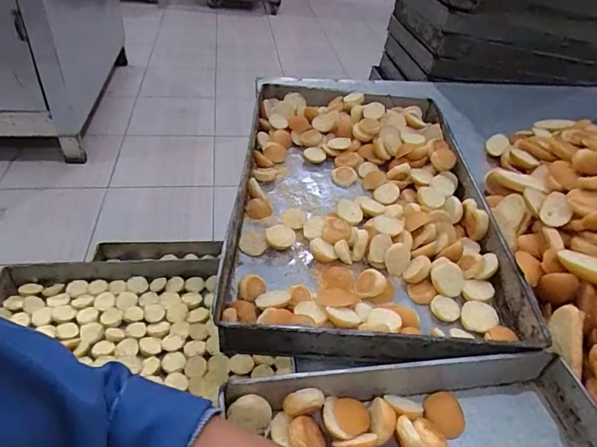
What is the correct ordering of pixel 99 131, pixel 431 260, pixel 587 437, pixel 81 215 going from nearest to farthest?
pixel 587 437, pixel 431 260, pixel 81 215, pixel 99 131

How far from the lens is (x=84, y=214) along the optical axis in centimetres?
162.4

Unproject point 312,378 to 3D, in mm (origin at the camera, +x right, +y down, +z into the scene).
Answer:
(14, 151, 434)

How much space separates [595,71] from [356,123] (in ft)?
2.609

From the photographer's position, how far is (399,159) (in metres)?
0.780

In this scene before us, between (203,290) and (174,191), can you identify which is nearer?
(203,290)

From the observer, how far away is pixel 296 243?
637 millimetres

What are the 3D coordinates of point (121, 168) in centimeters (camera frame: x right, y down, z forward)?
(-67.4, -20.8, 169.4)

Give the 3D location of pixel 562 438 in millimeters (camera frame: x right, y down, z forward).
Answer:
(272, 221, 459)

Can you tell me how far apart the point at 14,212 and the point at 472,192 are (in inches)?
61.49

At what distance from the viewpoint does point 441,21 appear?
1156mm

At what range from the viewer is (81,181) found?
1.712m

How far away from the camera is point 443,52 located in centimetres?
119.2

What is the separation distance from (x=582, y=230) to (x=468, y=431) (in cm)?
32.2

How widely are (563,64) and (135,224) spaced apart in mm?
1445

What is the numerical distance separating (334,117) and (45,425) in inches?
28.25

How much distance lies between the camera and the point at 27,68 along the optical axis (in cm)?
166.0

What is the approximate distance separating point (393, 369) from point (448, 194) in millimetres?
348

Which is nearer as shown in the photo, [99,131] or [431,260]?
[431,260]

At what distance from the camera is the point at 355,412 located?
1.454 feet

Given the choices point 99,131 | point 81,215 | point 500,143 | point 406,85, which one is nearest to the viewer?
point 500,143

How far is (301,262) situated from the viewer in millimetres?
626
